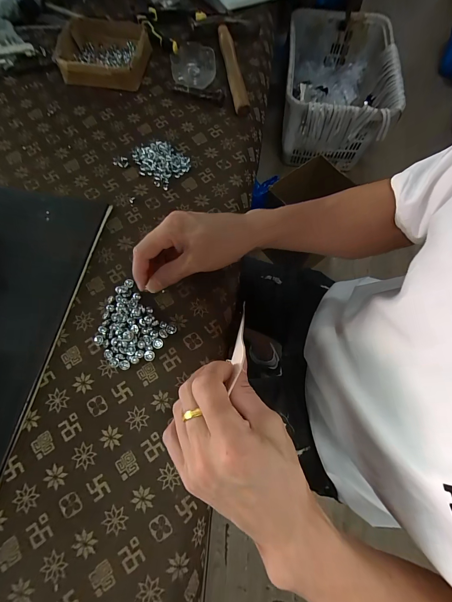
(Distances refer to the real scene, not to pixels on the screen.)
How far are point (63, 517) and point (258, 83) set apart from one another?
0.678 meters

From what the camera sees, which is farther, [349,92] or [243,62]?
[349,92]

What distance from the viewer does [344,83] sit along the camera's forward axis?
136.3 centimetres

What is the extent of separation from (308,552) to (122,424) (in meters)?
0.210

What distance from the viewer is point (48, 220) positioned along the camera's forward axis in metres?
0.383

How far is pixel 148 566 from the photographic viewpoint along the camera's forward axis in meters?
0.264

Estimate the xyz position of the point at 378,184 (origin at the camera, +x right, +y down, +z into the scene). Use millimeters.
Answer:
(184, -141, 335)

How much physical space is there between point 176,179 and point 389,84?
1.250 m

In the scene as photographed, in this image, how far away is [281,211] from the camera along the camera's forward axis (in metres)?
0.319

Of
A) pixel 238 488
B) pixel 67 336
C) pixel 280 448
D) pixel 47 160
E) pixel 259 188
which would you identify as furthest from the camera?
pixel 259 188

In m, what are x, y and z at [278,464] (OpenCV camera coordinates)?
(0.035, 0.110, 0.186)

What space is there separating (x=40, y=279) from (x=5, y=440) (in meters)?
0.185

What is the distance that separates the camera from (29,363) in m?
0.325

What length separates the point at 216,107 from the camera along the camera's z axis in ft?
1.534

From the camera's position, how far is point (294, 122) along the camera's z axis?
44.68 inches

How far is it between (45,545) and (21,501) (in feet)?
0.156

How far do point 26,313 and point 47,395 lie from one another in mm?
105

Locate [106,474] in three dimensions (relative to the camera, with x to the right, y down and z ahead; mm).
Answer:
(-124, 181, 289)

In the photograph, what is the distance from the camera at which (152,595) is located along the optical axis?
0.257 meters

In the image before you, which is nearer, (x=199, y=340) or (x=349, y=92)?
(x=199, y=340)

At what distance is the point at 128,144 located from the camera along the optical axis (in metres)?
0.437

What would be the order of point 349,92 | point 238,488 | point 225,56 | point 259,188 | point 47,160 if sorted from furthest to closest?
point 349,92, point 259,188, point 225,56, point 47,160, point 238,488

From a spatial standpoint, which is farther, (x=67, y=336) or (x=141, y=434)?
(x=67, y=336)
